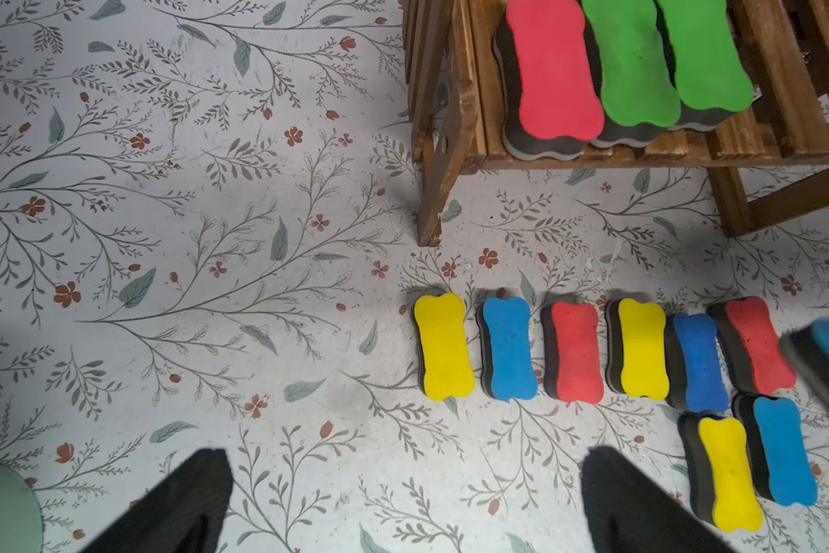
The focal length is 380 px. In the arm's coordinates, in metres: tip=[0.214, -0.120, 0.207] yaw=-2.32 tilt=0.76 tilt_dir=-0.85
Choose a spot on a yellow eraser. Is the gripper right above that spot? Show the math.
Yellow eraser: at (439, 313)
Spot straight below the gripper: (375, 405)
Gap right in the image ≈ 0.046 m
Gap up in the image ≈ 0.062 m
Image right, in the arm's axes = (cos(yaw), sin(yaw)) = (cos(-2.32), sin(-2.32)) = (-0.681, -0.732)
Image up, in the arm's axes = (-sin(yaw), cos(yaw)) = (0.732, -0.681)
Move = gap right × image right + gap up × image up = 0.046 × (-0.681, -0.732) + 0.062 × (0.732, -0.681) = (0.014, -0.076) m
New position = tip + move = (0.214, -0.120) + (0.014, -0.076) = (0.228, -0.196) m
Distance to move = √(0.014² + (-0.076)²) = 0.077 m
Lined up (within 0.02 m)? 0.077 ≥ 0.02, so no
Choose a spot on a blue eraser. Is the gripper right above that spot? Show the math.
Blue eraser: at (509, 381)
Spot straight below the gripper: (375, 405)
Gap right in the image ≈ 0.098 m
Gap up in the image ≈ 0.016 m
Image right, in the arm's axes = (cos(yaw), sin(yaw)) = (cos(-2.32), sin(-2.32)) = (-0.681, -0.732)
Image up, in the arm's axes = (-sin(yaw), cos(yaw)) = (0.732, -0.681)
Move = gap right × image right + gap up × image up = 0.098 × (-0.681, -0.732) + 0.016 × (0.732, -0.681) = (-0.055, -0.083) m
New position = tip + move = (0.214, -0.120) + (-0.055, -0.083) = (0.159, -0.203) m
Distance to move = √((-0.055)² + (-0.083)²) = 0.100 m
Lined up (within 0.02 m)? 0.100 ≥ 0.02, so no
